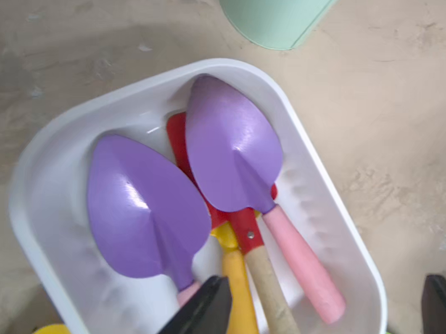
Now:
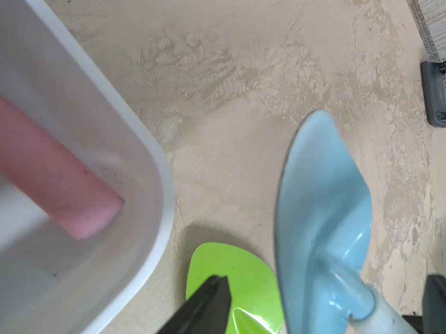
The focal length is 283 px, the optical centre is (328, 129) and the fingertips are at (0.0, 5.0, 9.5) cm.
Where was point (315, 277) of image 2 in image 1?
out of view
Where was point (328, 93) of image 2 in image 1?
out of view
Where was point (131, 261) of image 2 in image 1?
out of view
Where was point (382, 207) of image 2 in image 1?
out of view
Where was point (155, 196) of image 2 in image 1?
[371, 308]
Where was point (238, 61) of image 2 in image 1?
[395, 183]
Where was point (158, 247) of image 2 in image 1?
out of view
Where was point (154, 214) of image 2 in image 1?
[370, 318]
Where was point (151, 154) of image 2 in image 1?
[375, 278]
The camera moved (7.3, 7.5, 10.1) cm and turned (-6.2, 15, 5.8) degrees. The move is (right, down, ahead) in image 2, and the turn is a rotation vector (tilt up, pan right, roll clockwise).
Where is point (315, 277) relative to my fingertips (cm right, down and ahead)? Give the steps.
Match in image 1: out of view, so can't triangulate
Estimated depth ≈ 10.8 cm
Right of the camera ≈ -0.5 cm
Down from the camera ≈ 5.3 cm
From the fingertips = (right, down, depth) - fingertips = (-0.5, 5.3, 10.8) - (0.0, 5.0, 9.5) = (-0.5, 0.3, 1.3) cm
Would closing now pinch that exact spot? maybe
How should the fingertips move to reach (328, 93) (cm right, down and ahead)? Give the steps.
Match in image 1: out of view, so can't triangulate
Estimated depth ≈ 31.9 cm
Right of the camera ≈ 0.1 cm
Down from the camera ≈ -3.7 cm
From the fingertips = (right, down, depth) - fingertips = (0.1, -3.7, 31.9) - (0.0, 5.0, 9.5) = (0.1, -8.7, 22.4) cm
Would closing now pinch that exact spot? no
